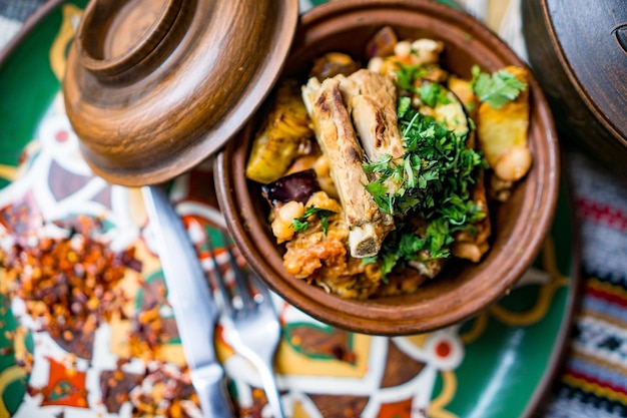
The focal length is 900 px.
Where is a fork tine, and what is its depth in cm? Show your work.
Location: (220, 281)
Edges: (207, 237), (231, 317)
Span in the image = √((231 - 207)² + (317 - 237)²) = 84 px
Real span ≈ 4.8 cm
Distance = focal length · real span / span in the image = 900 · 4.8 / 84 = 51.4 cm
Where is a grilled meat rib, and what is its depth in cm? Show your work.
Location: (347, 165)
Edges: (317, 79), (375, 254)
Span in the image = √((375 - 317)² + (254 - 79)²) = 184 px
Real span ≈ 8.8 cm
Distance = focal length · real span / span in the image = 900 · 8.8 / 184 = 43.0 cm
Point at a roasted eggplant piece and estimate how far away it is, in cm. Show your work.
Location: (279, 135)
Edges: (260, 182), (297, 83)
Span in the image = √((297 - 260)² + (182 - 83)²) = 106 px
Real span ≈ 5.5 cm
Distance = focal length · real span / span in the image = 900 · 5.5 / 106 = 46.7 cm
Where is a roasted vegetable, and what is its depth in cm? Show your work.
Location: (505, 124)
Edges: (505, 68), (506, 180)
Span in the image = √((506 - 505)² + (180 - 68)²) = 112 px
Real span ≈ 5.9 cm
Distance = focal length · real span / span in the image = 900 · 5.9 / 112 = 47.4 cm
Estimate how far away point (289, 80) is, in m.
0.485
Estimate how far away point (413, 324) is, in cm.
45.7
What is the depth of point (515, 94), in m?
0.461
